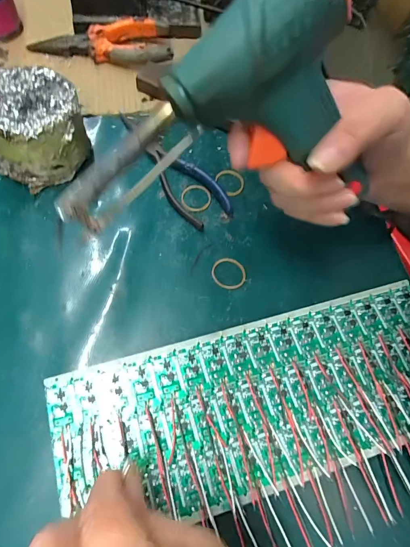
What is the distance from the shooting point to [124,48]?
0.36 meters

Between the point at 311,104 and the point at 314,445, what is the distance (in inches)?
8.59

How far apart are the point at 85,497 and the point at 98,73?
1.344 ft

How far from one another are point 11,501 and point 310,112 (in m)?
0.30

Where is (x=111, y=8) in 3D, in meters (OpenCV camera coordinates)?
(-0.111, -0.308, 0.391)

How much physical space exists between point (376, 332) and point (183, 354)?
0.16 meters

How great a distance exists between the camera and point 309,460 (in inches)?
8.57

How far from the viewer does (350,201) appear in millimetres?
217

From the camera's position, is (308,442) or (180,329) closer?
(308,442)

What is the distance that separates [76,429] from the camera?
20.7cm

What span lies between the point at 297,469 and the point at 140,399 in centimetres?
11.8

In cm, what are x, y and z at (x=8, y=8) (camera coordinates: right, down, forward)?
(-21.2, -28.3, 35.3)

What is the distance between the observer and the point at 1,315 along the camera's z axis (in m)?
0.25

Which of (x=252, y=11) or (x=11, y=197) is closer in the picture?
(x=252, y=11)

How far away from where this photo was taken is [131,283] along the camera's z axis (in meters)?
0.27

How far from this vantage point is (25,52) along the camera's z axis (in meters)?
0.37

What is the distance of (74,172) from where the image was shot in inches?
12.05

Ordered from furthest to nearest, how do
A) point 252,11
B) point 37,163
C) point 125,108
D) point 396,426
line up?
point 125,108
point 37,163
point 396,426
point 252,11

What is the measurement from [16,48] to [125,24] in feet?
0.41

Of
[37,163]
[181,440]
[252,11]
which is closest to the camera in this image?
[252,11]

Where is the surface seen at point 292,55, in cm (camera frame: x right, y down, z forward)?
(4.1, -10.2, 16.0)

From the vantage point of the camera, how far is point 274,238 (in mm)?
311

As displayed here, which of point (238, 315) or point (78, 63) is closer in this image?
point (238, 315)
